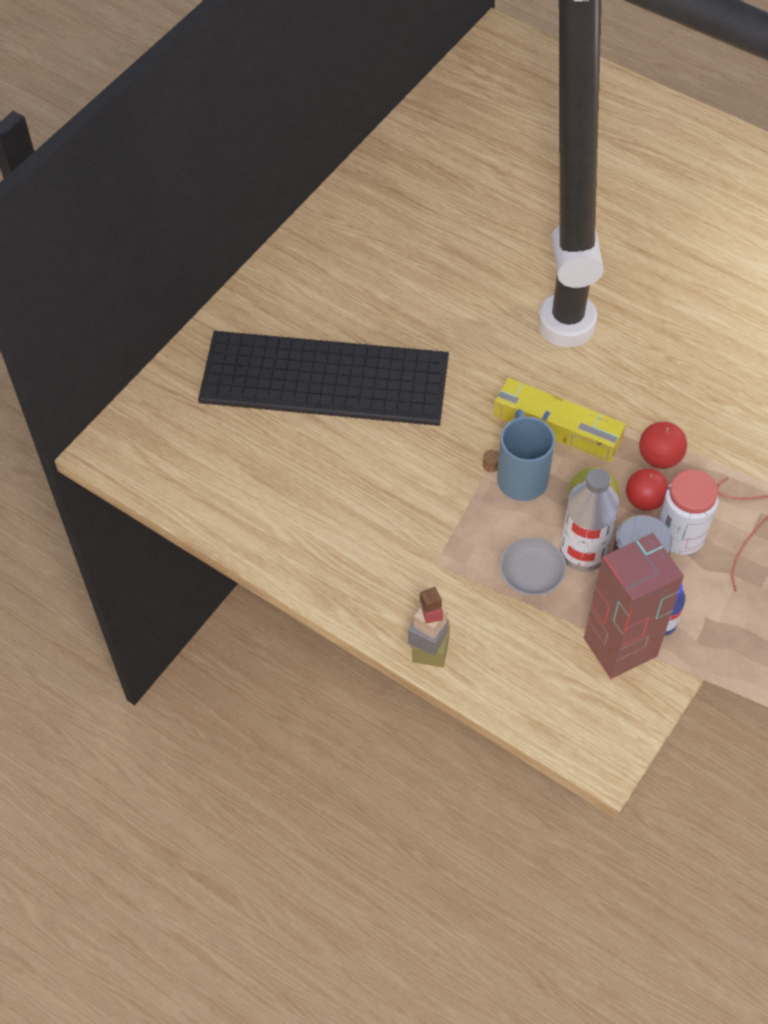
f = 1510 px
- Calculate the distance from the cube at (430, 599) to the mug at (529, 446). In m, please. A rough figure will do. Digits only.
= 0.4
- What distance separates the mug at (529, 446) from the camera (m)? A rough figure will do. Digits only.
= 2.1
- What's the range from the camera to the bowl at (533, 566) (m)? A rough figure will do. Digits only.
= 2.1
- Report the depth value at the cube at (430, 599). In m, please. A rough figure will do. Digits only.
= 1.9
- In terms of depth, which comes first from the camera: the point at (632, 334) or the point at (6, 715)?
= point at (632, 334)
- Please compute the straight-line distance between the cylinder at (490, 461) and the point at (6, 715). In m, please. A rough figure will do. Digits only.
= 1.2
